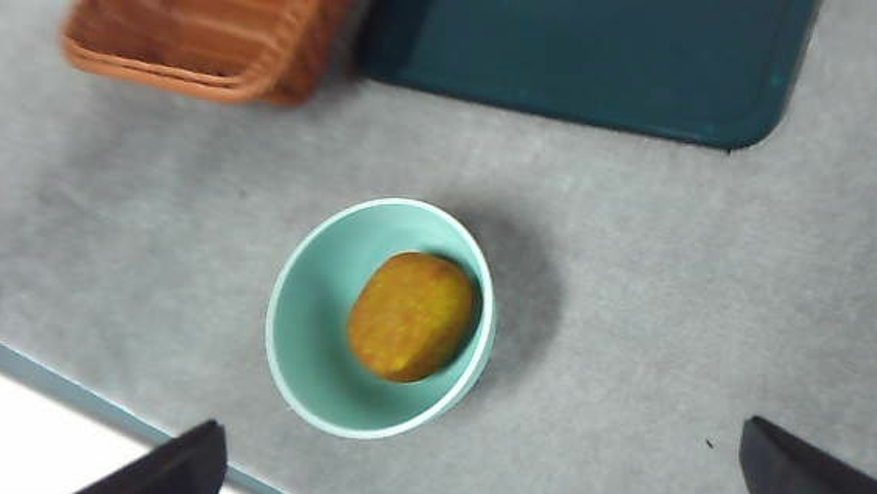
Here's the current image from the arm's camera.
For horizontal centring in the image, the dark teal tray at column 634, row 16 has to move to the left.
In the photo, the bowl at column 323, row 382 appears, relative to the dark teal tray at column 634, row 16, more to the left.
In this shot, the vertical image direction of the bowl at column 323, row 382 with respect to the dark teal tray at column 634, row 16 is down.
